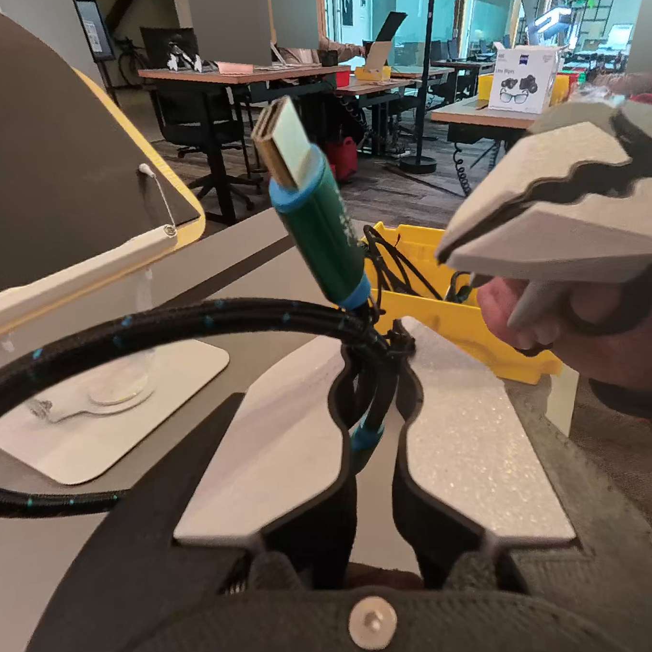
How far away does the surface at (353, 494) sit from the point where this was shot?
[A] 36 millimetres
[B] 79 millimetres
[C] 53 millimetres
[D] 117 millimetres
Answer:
[B]
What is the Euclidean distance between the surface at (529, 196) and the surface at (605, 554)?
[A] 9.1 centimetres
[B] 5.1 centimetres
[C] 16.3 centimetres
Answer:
[A]
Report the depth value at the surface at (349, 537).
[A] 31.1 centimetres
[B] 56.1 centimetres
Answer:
[A]
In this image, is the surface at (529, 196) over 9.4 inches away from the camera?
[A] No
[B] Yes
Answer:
[A]
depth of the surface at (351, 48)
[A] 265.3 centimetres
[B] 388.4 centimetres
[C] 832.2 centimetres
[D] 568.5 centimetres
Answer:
[B]
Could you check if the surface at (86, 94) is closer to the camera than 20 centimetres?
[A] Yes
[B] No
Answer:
[B]
